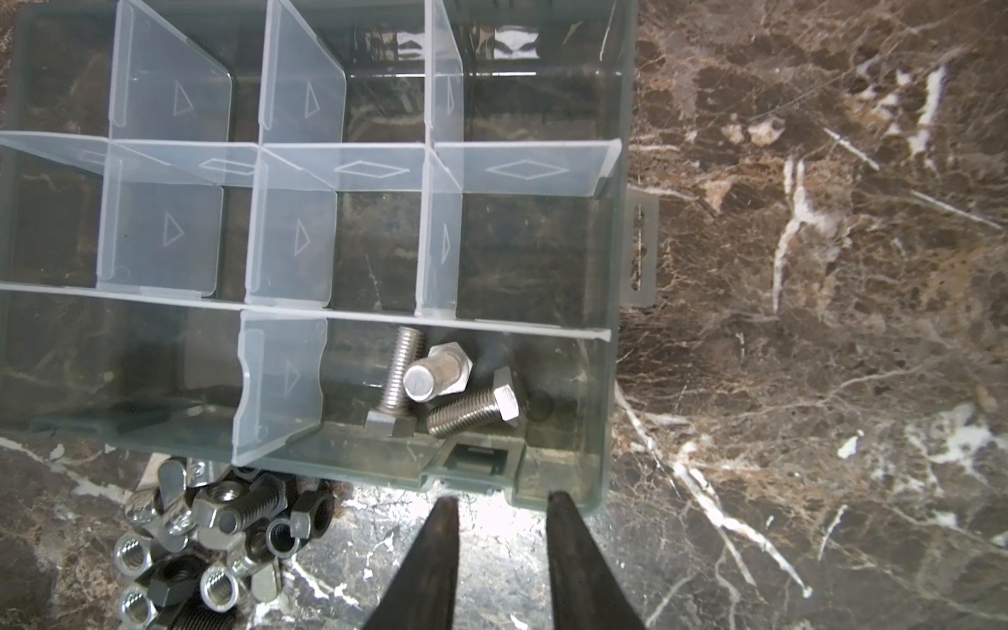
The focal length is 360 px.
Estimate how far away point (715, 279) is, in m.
0.177
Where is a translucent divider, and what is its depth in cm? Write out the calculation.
Pixel: (169, 101)
Opposite edges: (112, 69), (228, 73)
Size in the image = sqrt((228 - 112)^2 + (73 - 69)^2) = 116 px
Real size: about 5.8 cm
Depth = focal length * real size / size in the image = 360 * 5.8 / 116 = 18.0 cm
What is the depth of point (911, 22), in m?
0.169
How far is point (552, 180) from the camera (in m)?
0.162
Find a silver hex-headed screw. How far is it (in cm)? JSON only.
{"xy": [495, 403], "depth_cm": 16.9}
